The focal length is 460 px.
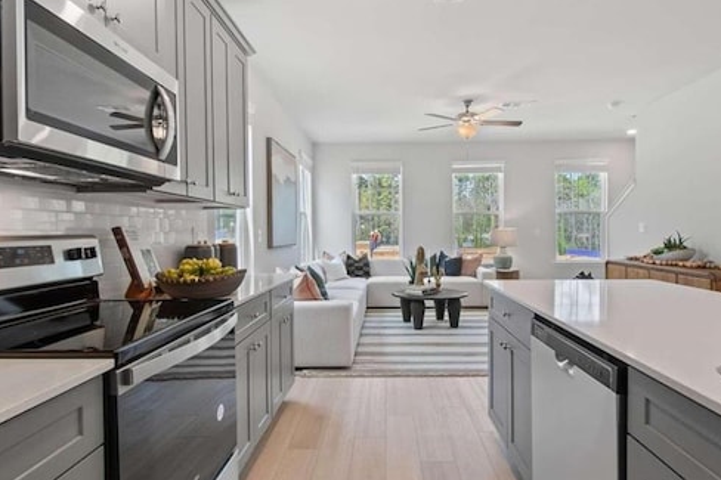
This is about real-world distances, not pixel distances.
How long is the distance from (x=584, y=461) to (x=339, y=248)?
6916 millimetres

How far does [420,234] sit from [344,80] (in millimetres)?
3871

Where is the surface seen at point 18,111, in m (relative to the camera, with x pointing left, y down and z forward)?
(0.81, -0.31, 1.13)

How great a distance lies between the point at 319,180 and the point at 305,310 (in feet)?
14.7

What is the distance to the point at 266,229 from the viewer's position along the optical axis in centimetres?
485

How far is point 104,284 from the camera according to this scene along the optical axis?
2.13 meters

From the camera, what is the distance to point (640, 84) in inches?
194

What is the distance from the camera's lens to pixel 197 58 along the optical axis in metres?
2.46

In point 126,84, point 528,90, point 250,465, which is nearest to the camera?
point 126,84

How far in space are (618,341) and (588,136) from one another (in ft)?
24.5

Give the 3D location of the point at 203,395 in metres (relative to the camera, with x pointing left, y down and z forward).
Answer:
(0.56, 0.55, 1.68)

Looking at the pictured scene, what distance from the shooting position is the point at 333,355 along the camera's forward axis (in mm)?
4036

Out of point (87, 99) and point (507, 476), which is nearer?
point (87, 99)

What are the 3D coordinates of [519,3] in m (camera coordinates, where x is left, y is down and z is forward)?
(-1.07, -1.59, 3.09)

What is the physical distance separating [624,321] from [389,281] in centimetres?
556

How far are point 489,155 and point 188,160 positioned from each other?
6.62 meters

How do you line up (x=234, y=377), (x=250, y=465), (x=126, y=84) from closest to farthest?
1. (x=126, y=84)
2. (x=234, y=377)
3. (x=250, y=465)

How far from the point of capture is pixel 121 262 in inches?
89.4

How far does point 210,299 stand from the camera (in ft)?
6.75

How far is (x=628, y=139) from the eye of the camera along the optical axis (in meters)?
7.88

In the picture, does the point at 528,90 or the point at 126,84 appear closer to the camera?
the point at 126,84

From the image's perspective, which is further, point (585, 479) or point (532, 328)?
point (532, 328)

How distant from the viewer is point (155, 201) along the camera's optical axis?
103 inches
